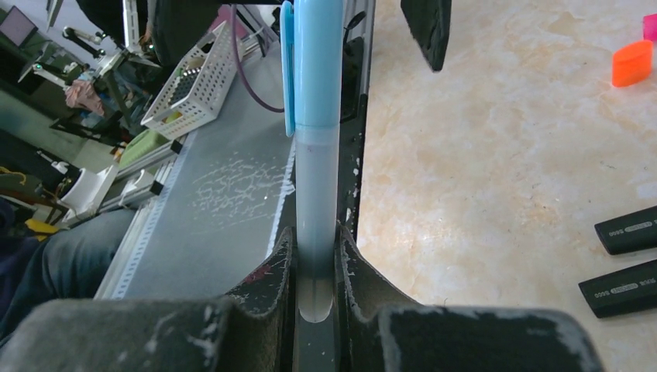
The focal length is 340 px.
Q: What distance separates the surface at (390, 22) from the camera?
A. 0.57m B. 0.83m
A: A
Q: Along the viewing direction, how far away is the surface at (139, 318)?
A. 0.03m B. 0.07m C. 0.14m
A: A
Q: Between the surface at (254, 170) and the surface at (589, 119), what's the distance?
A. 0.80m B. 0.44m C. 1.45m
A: B
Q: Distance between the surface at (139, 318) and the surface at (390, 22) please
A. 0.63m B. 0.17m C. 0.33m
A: A
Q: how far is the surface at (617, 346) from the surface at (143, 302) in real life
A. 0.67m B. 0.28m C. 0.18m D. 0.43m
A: B
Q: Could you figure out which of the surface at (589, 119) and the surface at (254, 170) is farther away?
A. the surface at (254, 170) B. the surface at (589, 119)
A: A
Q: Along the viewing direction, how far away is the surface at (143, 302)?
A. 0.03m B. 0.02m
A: A
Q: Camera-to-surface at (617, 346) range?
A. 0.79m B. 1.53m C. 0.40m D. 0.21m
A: D
